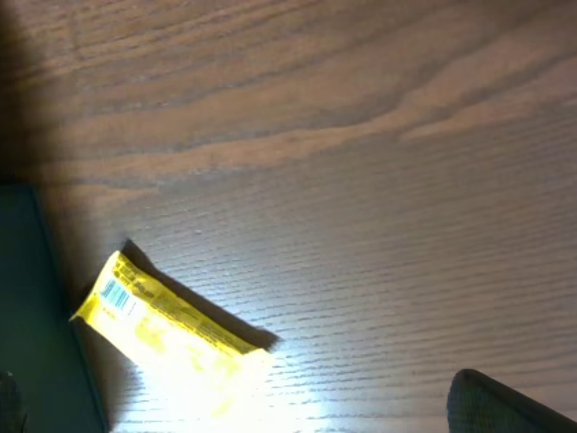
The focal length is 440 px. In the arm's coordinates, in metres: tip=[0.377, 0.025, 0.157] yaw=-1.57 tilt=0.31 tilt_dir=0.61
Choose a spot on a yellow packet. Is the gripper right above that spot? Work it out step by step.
Yellow packet: pixel (183, 347)
Going straight down, the gripper lands at: (282, 253)
Offset right in the picture ≈ -0.055 m
Offset up in the picture ≈ -0.056 m
Picture right, in the arm's axes = (cos(yaw), sin(yaw)) = (cos(-1.57), sin(-1.57)) = (0.001, -1.000)
Picture up, in the arm's axes = (-sin(yaw), cos(yaw)) = (1.000, 0.001)
Move = offset right × picture right + offset up × picture up = -0.055 × (0.001, -1.000) + (-0.056) × (1.000, 0.001) = (-0.056, 0.055) m
Target = tip + move = (0.377, 0.025) + (-0.056, 0.055) = (0.321, 0.080) m
Length of the move = √((-0.056)² + 0.055²) = 0.078 m
Lined up (within 0.02 m)? 0.078 ≥ 0.02, so no
